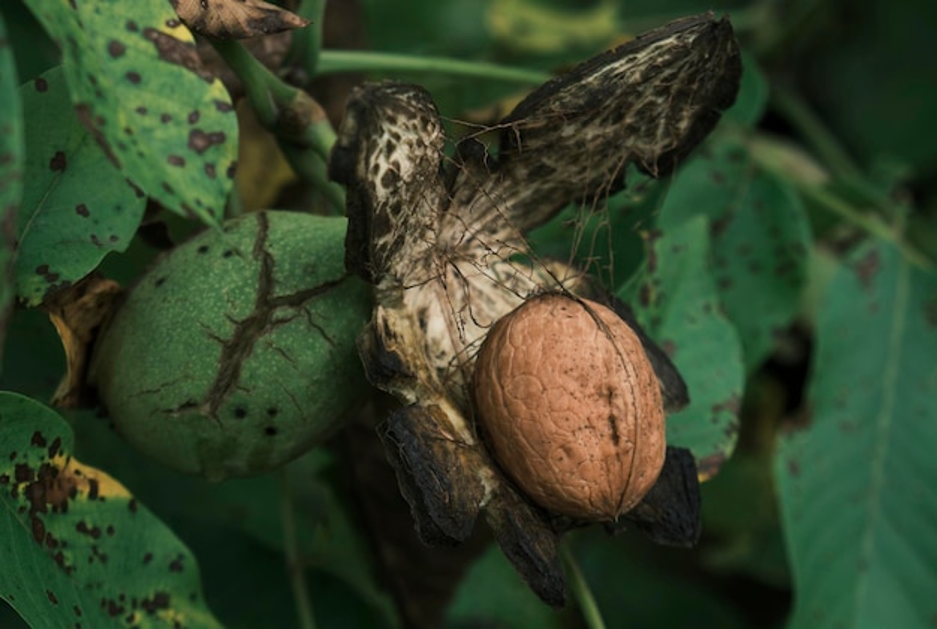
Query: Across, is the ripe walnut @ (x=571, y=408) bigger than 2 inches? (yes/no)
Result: No
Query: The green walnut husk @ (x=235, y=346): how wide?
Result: Around 1.7 inches
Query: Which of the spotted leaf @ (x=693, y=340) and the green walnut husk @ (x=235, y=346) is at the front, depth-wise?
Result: The green walnut husk
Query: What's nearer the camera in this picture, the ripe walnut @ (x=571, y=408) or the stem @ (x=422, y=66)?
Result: The ripe walnut
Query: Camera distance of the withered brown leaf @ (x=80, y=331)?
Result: Around 13.1 inches
